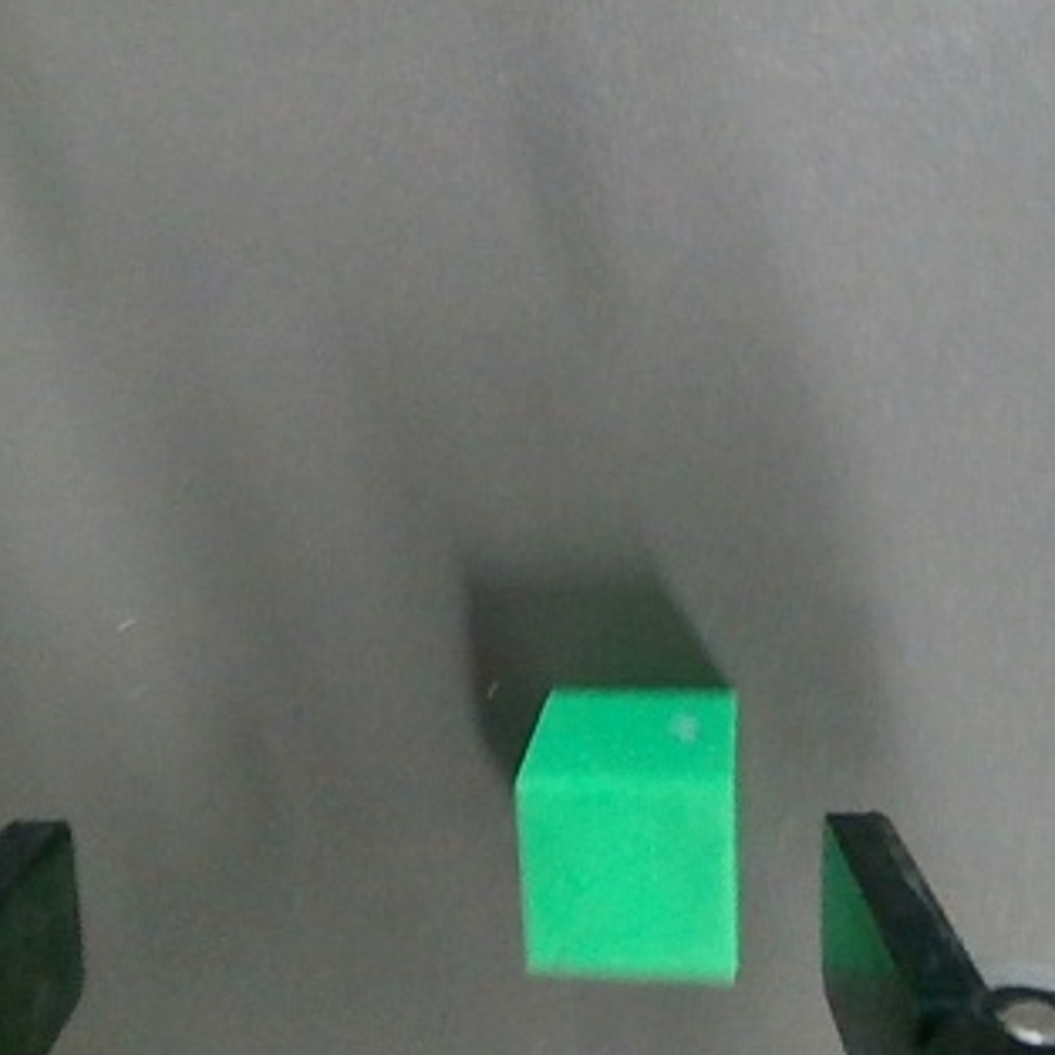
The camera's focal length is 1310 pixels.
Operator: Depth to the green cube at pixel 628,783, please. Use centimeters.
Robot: 20.7 centimeters.
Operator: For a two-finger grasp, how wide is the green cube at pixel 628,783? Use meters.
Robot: 0.034 meters.
